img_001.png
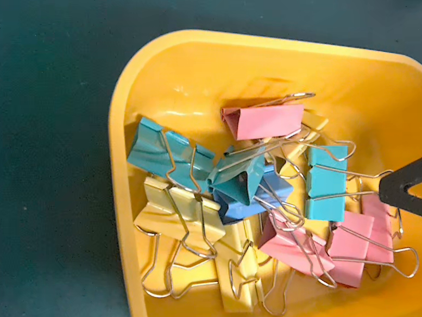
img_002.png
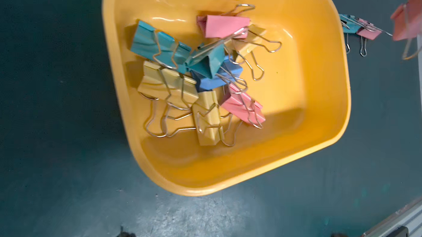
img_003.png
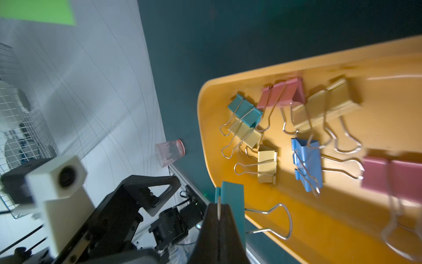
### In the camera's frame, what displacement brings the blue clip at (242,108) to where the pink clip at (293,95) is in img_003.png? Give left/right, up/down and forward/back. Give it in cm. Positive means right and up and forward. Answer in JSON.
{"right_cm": 3.9, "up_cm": 0.3, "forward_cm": -6.8}

